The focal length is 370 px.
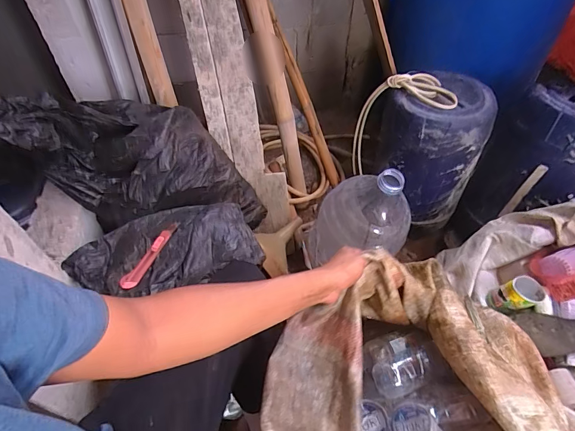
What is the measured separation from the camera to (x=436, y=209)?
1.211 meters

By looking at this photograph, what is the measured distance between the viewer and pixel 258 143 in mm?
1123

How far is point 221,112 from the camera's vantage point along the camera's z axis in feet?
3.487

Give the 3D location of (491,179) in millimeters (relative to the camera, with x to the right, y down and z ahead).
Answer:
(632, -112, 1151)

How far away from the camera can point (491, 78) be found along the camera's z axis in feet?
4.245

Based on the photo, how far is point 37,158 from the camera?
83.1 cm

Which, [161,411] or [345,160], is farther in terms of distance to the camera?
[345,160]

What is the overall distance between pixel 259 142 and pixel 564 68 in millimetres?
1471

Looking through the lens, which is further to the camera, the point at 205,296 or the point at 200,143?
the point at 200,143

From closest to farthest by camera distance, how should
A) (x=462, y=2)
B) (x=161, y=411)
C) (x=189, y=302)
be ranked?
(x=189, y=302)
(x=161, y=411)
(x=462, y=2)

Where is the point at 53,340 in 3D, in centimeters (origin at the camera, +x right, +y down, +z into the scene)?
(-16.9, 9.1, 26.8)

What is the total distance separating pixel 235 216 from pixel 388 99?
1.945ft

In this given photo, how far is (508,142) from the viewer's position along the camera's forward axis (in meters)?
1.085

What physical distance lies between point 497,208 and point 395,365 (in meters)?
0.745

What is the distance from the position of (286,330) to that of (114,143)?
2.016 feet

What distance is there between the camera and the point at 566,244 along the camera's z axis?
894 millimetres

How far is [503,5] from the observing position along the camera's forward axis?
1208 mm

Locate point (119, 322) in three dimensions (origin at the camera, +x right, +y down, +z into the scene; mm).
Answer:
(-156, 100, 344)

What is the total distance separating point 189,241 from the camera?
0.818 metres

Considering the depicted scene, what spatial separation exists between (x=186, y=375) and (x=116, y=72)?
0.898 metres

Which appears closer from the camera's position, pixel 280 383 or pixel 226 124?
pixel 280 383

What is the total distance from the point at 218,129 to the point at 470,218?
85.7 cm

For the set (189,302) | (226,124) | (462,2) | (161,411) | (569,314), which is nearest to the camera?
(189,302)
